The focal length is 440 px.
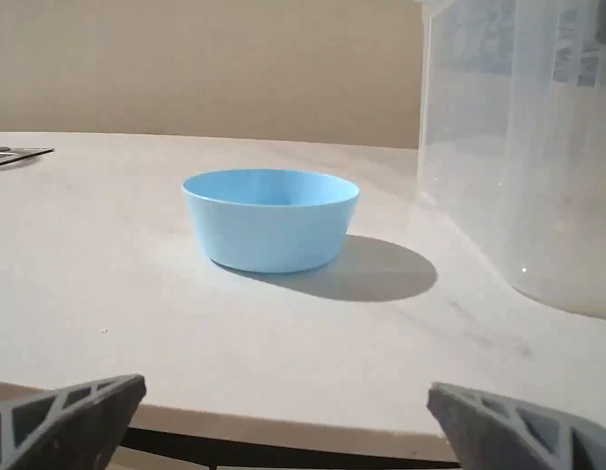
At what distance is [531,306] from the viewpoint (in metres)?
0.25

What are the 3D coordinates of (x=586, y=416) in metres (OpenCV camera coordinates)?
(0.111, 0.070, 0.158)

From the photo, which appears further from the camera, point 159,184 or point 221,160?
point 221,160

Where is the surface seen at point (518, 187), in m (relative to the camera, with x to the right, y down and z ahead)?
(0.128, -0.029, 0.260)

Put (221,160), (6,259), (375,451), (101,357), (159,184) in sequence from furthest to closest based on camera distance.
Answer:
(221,160) → (159,184) → (6,259) → (101,357) → (375,451)

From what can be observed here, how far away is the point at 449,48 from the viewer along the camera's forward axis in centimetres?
40.0

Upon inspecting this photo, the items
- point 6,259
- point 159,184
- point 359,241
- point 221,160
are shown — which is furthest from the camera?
point 221,160

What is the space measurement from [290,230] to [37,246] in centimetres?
18.7

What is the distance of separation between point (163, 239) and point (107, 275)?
71 mm

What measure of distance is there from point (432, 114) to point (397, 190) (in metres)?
0.10

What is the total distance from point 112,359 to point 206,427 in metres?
0.06

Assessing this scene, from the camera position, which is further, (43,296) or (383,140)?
(383,140)

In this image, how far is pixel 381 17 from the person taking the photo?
1.08m

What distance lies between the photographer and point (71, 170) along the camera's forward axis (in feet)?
1.83

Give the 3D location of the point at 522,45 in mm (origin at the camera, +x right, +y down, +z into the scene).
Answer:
(124, -107, 241)

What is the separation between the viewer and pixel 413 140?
1.18 metres

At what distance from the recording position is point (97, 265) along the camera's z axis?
0.27m

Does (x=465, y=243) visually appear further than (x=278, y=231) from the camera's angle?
Yes

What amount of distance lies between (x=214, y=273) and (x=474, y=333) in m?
0.15

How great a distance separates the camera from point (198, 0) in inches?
41.68

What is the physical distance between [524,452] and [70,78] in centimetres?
130.9

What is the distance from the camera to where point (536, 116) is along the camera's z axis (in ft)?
0.77

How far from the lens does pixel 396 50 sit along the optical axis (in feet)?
3.63
